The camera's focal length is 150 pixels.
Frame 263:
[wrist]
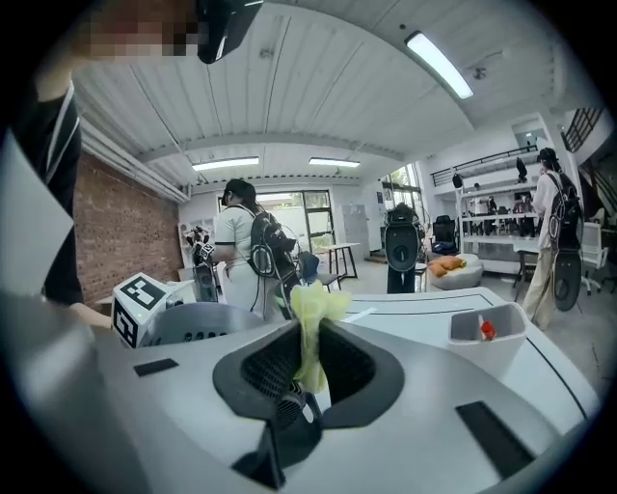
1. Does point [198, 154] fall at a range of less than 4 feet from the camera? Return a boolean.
false
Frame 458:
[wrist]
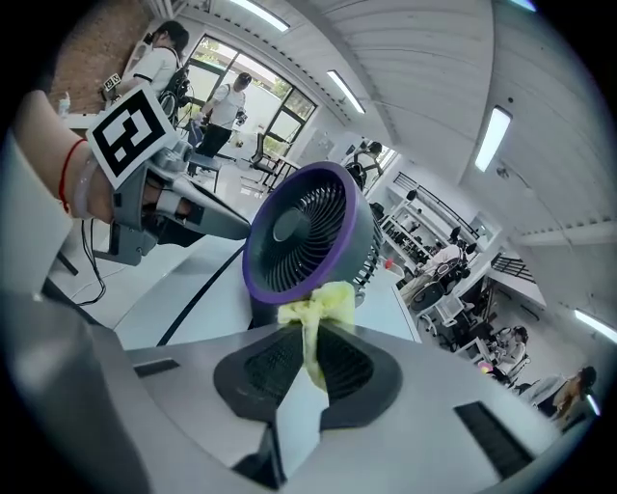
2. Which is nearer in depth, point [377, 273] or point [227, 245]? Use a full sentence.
Of point [377, 273] and point [227, 245], the one in front from the camera's view is point [227, 245].
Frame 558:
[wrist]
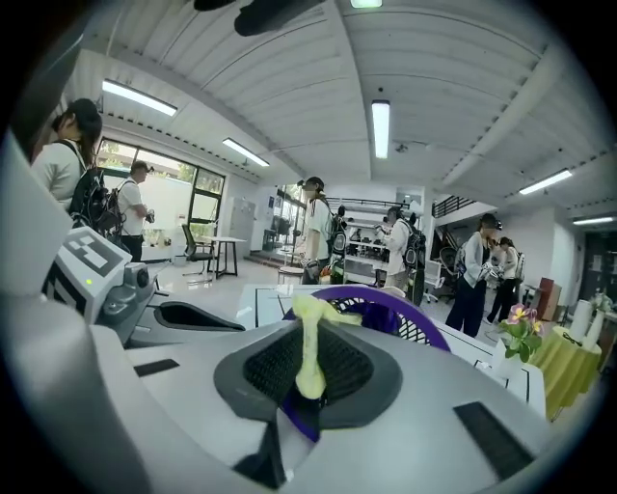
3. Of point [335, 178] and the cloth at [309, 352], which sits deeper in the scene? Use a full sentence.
Of point [335, 178] and the cloth at [309, 352], the camera is farther from point [335, 178].
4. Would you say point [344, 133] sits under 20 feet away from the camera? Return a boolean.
true
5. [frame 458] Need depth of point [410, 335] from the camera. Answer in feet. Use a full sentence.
Point [410, 335] is at a depth of 1.2 feet.
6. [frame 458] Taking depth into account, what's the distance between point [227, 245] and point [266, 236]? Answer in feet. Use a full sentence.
The distance from point [227, 245] to point [266, 236] is 0.4 feet.
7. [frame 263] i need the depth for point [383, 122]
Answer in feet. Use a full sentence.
From the lens, point [383, 122] is about 6.3 feet away.
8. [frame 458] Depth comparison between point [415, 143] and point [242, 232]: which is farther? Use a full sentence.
Comparing point [415, 143] with point [242, 232], the object at greater depth is point [415, 143].
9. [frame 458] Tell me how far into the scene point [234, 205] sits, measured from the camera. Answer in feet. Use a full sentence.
Point [234, 205] has a depth from the camera of 6.3 feet.
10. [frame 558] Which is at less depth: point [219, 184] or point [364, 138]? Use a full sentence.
Comparing point [219, 184] and point [364, 138], the smaller distance from the camera belongs to point [364, 138].
